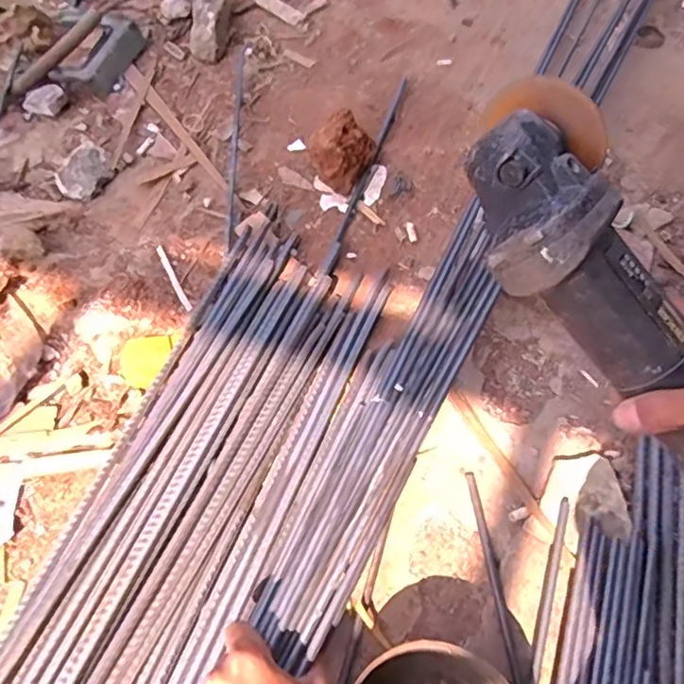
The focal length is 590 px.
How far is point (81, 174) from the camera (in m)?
0.702
